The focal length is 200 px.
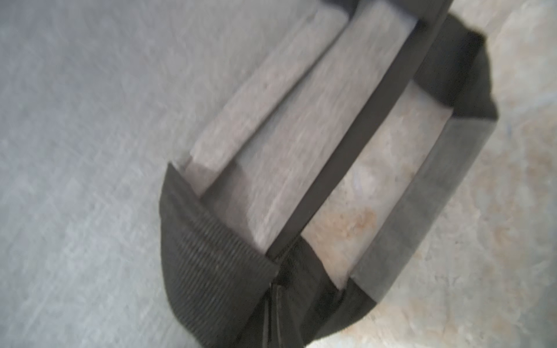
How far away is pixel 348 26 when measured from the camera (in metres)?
0.09

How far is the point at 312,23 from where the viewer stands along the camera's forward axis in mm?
92

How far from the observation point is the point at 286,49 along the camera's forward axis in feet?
0.30

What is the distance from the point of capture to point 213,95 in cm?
9.5

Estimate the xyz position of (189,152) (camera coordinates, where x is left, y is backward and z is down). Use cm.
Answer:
(3.9, -9.1, -1.1)

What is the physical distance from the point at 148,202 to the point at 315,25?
11.1 centimetres

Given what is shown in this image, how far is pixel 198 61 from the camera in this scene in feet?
0.32

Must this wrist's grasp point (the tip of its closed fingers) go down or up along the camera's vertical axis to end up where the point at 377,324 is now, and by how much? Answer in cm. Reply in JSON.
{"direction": "down", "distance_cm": 3.3}

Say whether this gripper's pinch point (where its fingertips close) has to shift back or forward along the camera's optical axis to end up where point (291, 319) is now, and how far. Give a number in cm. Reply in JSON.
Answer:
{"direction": "back", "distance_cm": 2.6}

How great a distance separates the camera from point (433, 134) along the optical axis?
0.12 m

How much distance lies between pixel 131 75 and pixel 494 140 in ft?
0.69

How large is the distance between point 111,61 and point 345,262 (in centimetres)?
16.5

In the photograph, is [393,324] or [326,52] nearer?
[326,52]

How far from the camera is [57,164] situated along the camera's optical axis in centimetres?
9.7

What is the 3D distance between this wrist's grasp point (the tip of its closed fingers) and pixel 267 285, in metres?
0.01

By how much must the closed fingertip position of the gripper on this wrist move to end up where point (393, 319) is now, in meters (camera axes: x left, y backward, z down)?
(-0.073, -0.024, 0.030)

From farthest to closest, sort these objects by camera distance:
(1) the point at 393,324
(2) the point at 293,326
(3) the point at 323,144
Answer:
(1) the point at 393,324, (3) the point at 323,144, (2) the point at 293,326

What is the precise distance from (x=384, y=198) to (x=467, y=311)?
0.260ft

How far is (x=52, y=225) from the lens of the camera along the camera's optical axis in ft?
0.33

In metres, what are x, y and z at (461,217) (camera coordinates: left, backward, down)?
(-0.116, -0.120, 0.022)

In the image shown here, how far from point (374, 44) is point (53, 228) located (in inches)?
7.11

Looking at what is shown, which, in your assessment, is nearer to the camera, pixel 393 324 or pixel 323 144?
pixel 323 144

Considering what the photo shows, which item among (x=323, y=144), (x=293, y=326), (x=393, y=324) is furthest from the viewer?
(x=393, y=324)

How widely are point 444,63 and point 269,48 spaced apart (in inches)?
4.12

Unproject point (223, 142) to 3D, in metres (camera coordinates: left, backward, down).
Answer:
(0.022, -0.086, -0.015)

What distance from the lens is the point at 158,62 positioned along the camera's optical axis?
0.317 ft

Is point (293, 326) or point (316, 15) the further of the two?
point (316, 15)
